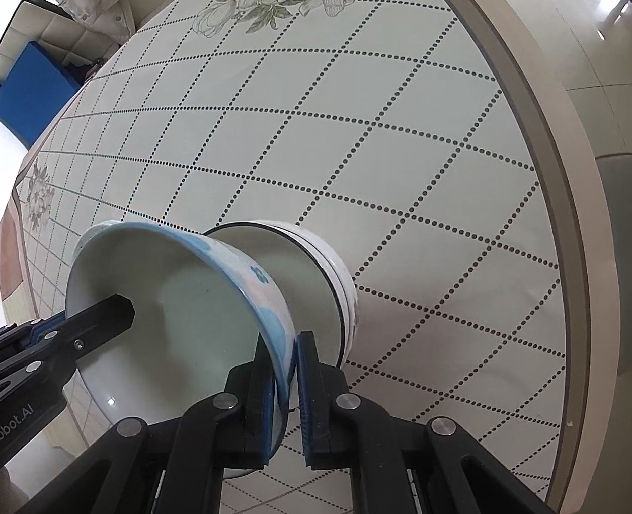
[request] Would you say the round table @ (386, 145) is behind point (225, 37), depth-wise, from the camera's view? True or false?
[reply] False.
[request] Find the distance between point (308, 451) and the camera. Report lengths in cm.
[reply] 6.5 cm.
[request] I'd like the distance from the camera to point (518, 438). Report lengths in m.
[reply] 0.176 m.
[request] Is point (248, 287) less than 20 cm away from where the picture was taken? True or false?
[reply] True.
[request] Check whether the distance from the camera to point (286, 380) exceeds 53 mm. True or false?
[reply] True.
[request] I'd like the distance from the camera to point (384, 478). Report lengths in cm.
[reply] 5.2 cm.
